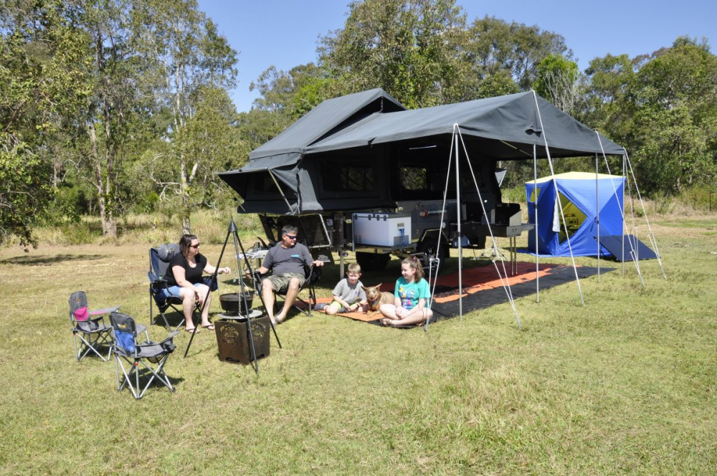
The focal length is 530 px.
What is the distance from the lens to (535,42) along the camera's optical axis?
38594 millimetres

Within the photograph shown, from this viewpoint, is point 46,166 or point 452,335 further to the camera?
point 46,166

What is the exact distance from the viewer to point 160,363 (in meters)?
4.01

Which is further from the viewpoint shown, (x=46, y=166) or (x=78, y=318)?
(x=46, y=166)

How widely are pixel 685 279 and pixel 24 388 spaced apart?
8.07 meters

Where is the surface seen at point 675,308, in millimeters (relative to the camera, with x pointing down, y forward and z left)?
(793, 5984, -3563)

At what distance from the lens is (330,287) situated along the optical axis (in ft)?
26.7

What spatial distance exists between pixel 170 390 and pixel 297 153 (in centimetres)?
446

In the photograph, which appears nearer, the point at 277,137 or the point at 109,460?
the point at 109,460

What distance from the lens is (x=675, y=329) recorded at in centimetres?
518

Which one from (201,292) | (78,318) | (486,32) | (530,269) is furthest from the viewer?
(486,32)

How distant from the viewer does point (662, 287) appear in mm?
7082

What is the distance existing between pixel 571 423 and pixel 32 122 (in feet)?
41.5

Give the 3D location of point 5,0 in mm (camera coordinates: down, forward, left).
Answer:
(-5391, 12086, 8010)

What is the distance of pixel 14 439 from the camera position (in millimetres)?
3291

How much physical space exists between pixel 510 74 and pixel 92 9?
30204 mm

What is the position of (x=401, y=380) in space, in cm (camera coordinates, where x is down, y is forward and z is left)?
(108, 403, -33)

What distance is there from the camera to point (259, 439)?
321 centimetres

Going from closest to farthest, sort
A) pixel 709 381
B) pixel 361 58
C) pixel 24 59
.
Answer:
1. pixel 709 381
2. pixel 24 59
3. pixel 361 58

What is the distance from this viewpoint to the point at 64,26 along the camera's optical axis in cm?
1237

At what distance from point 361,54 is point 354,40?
48 cm

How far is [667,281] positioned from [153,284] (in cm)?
682

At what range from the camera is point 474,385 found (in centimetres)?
370
